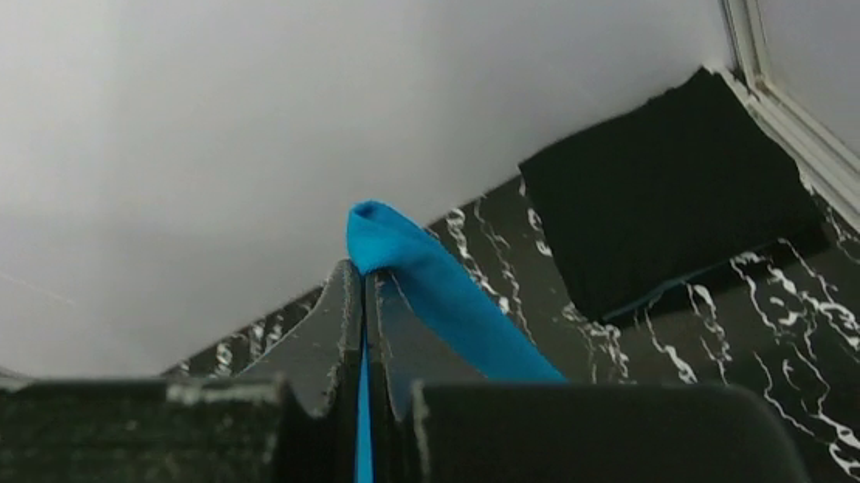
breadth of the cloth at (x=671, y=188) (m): 0.256
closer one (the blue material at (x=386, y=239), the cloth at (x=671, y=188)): blue material
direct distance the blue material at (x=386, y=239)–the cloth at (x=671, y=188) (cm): 60.5
